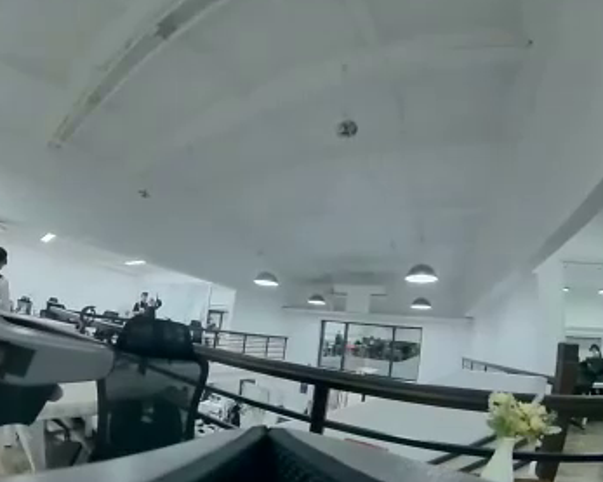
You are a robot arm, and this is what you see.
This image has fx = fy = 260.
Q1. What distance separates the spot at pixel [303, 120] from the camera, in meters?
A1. 3.135 m.

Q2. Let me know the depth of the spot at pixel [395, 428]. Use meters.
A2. Looks like 1.898 m.

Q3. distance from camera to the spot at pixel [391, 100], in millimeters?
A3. 2747 mm or so.

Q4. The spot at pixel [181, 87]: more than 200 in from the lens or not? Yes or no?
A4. No.

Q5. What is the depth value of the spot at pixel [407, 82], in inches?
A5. About 99.5 in from the camera.

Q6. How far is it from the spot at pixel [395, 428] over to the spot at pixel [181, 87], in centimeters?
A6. Roughly 408.3 cm in a straight line.

